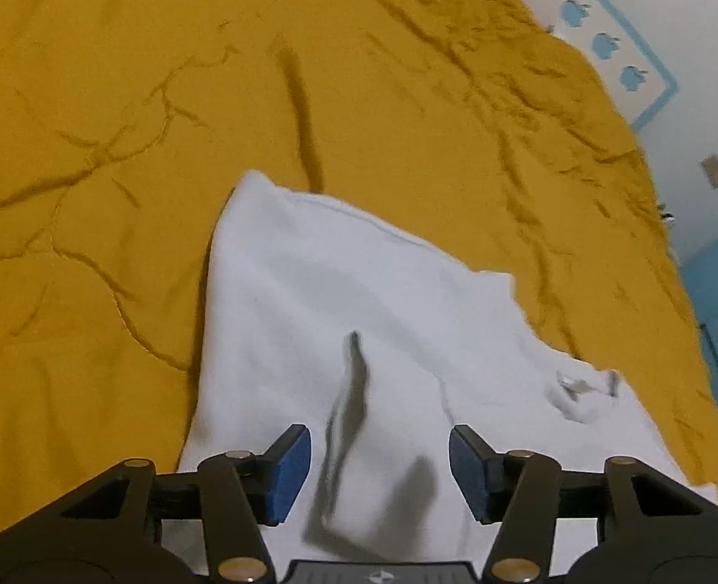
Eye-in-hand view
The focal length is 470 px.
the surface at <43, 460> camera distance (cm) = 10.9
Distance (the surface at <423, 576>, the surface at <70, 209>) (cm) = 18.6
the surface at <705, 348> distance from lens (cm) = 150.4
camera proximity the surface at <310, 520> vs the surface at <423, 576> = surface at <423, 576>
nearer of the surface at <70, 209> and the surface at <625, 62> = surface at <70, 209>
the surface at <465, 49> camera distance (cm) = 93.0
